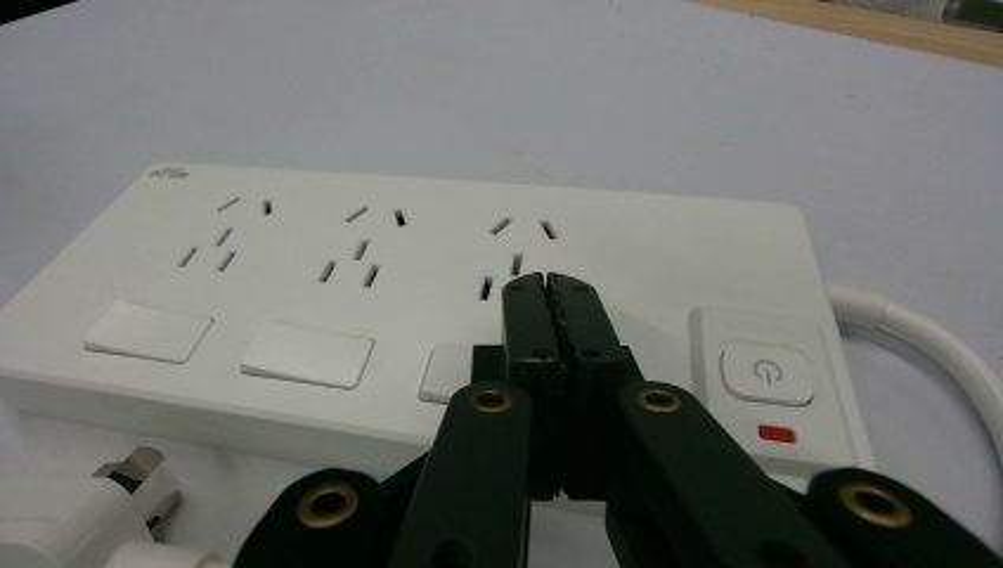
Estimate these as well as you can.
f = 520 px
Q: What width must the gripper clear to close on the main power button (inches)?
A: 0.7 in.
Q: Estimate how far from the lens the power strip is. (Unit: inches)
A: 5.1 in.
